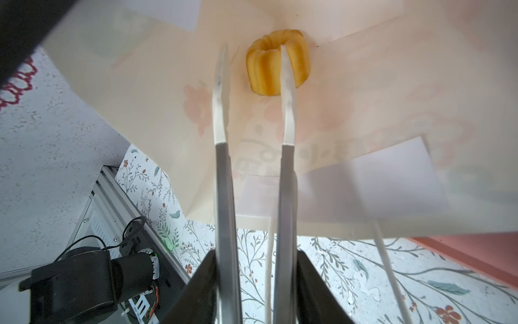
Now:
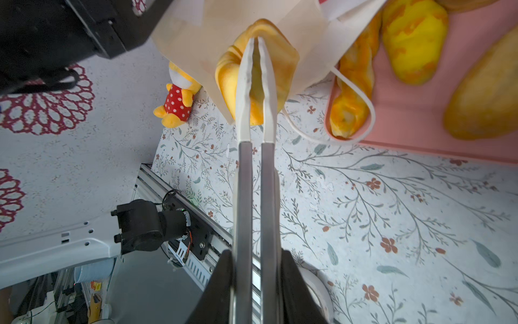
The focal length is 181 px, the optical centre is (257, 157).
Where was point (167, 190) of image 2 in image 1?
[133, 215]
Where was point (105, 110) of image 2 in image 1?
[53, 92]
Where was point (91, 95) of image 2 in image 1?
[31, 69]
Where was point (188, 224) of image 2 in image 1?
[155, 277]
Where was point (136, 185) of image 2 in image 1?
[92, 193]
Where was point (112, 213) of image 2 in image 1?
[22, 285]
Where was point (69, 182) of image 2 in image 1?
out of view
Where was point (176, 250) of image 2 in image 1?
[135, 302]
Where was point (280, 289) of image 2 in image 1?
on the gripper
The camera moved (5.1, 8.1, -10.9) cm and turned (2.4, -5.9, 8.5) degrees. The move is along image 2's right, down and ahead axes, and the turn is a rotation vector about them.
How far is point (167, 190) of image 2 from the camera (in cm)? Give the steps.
Same point in image 1: (133, 215)
Lens distortion: small
Corrected for the turn = (133, 215) rotated by (-2.4, 5.9, -8.5) degrees = (167, 235)
Shift in y = 235 − 190 = 45 px
Pixels from centre = 235 − 157 = 78 px
Depth = (focal length × move down − pixels from centre × move ahead) ÷ shift = (181 × 8.1 − 78 × (-10.9)) ÷ 45 = (1466.1 − (-850.2)) ÷ 45 = 2316.3 ÷ 45 = 51.5 cm
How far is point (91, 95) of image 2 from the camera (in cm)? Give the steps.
Same point in image 1: (31, 69)
Lens distortion: small, but non-square pixels can throw off triangulation
Estimated depth ≈ 49.2 cm
